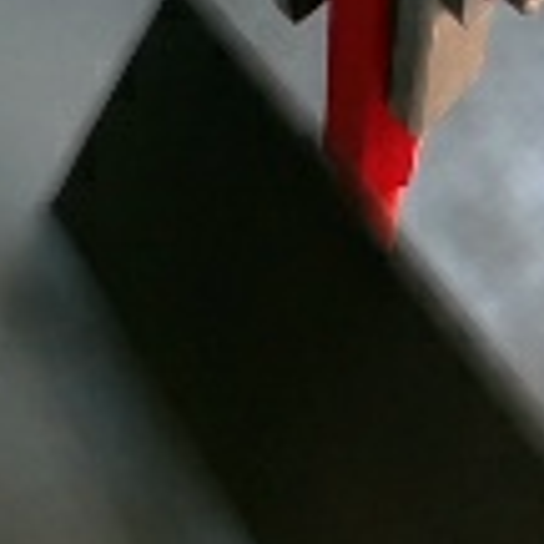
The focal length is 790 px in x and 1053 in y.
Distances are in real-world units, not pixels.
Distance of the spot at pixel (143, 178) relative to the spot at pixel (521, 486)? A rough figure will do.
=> 8 centimetres.
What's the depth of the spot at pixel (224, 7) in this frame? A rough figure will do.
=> 44 centimetres.
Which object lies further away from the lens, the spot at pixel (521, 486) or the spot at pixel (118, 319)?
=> The spot at pixel (118, 319).
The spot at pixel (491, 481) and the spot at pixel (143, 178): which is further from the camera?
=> The spot at pixel (143, 178).
